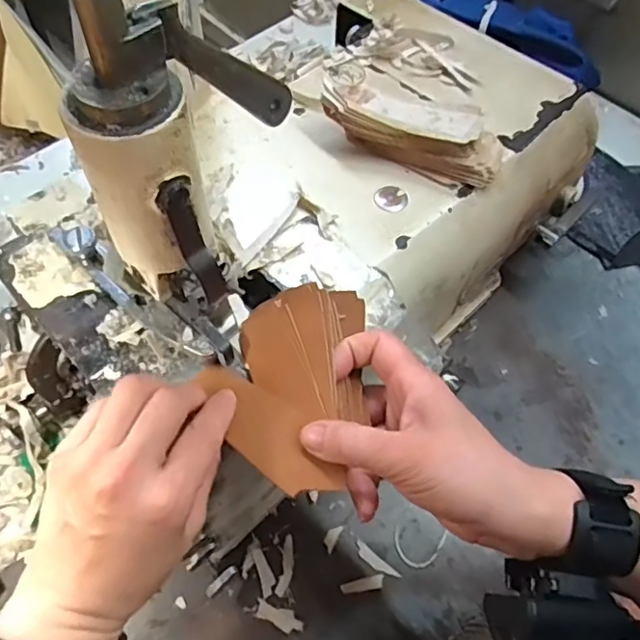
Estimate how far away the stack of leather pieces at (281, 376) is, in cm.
32.7
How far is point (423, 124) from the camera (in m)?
0.41
